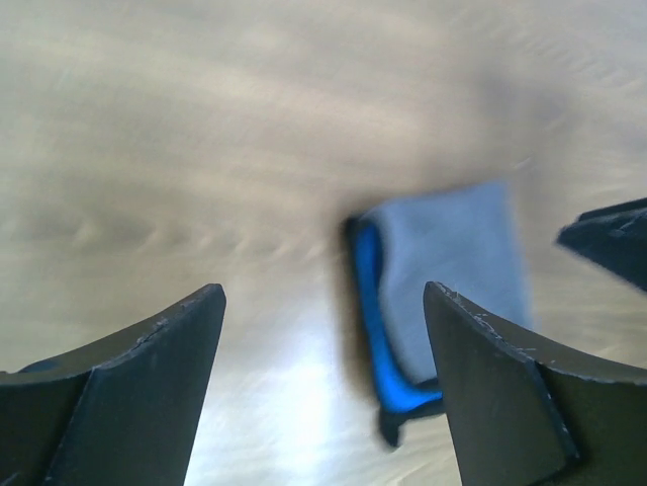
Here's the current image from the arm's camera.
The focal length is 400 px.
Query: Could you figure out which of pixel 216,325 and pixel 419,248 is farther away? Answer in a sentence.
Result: For pixel 216,325 versus pixel 419,248, the deeper object is pixel 419,248.
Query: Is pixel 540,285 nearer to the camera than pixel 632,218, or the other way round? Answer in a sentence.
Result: From the camera's viewpoint, the closer of pixel 632,218 and pixel 540,285 is pixel 632,218.
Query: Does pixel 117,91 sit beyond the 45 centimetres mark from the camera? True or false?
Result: False.
